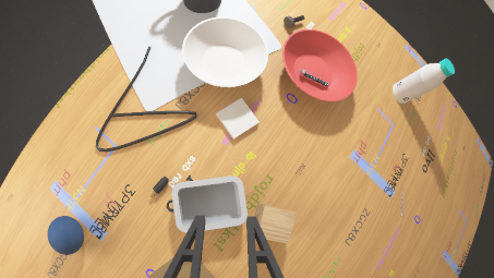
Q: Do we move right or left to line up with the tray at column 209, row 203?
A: Left, judging by the image.
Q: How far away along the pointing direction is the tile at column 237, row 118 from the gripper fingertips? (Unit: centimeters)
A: Roughly 25.8 cm.
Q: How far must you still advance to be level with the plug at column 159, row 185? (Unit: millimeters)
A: Approximately 177 mm.
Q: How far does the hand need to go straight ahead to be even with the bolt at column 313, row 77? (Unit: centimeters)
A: Roughly 32.2 cm ahead of the tips.
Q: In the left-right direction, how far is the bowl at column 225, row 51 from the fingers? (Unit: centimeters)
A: Maybe 1.1 cm left.
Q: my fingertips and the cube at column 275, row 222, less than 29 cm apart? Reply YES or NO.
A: YES.
